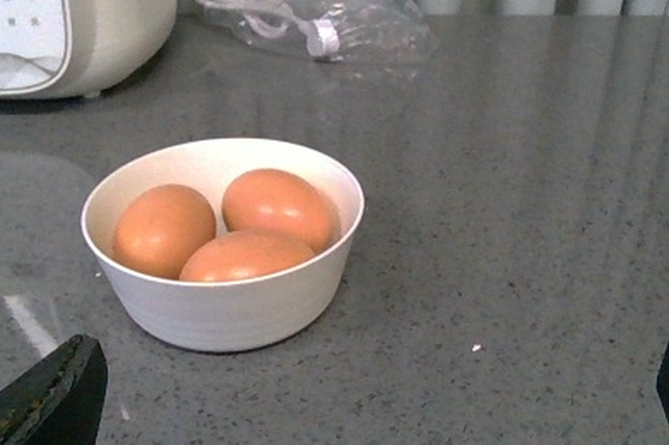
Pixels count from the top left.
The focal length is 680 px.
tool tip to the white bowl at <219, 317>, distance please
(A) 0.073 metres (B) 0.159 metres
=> B
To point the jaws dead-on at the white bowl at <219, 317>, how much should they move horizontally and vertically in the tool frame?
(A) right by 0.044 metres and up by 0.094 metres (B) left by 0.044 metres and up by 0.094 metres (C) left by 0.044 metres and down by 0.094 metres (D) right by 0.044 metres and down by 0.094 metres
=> C
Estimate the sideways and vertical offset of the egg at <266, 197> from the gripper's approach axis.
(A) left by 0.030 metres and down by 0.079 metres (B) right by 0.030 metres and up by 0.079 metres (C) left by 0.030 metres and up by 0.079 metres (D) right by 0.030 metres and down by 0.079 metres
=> A
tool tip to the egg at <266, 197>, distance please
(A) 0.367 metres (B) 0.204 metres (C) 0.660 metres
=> B
